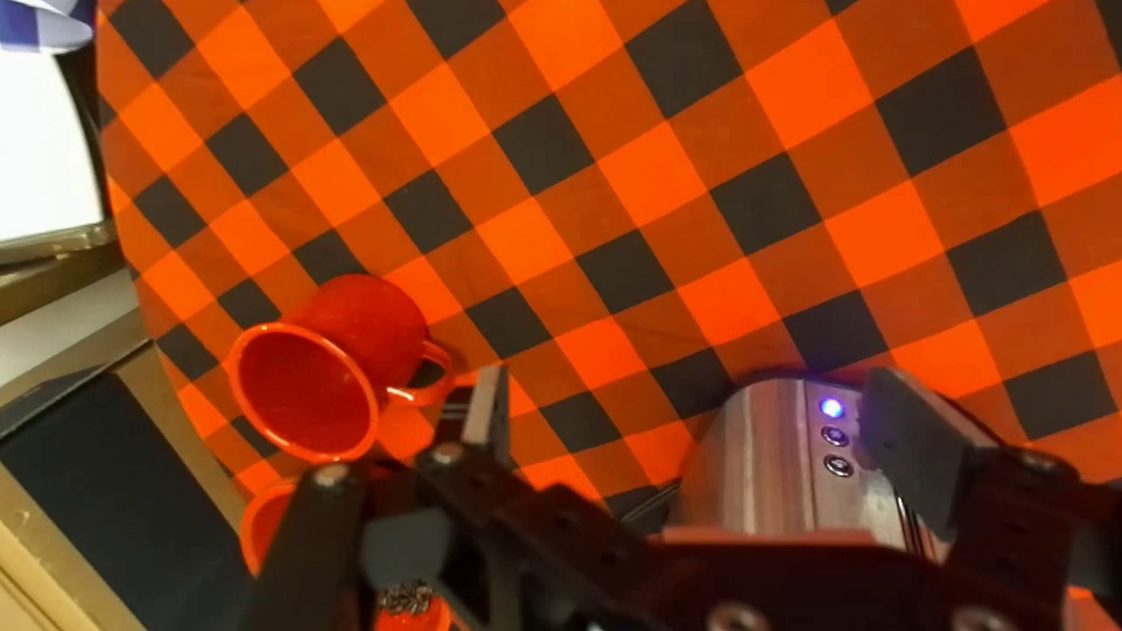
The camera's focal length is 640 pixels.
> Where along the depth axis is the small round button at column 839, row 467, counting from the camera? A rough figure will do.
26 centimeters
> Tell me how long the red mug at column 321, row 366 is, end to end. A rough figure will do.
11 centimeters
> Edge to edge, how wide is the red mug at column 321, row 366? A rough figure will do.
8 centimeters
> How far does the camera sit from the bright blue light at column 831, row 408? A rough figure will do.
30 centimeters
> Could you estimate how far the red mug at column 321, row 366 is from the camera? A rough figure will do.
41 centimeters
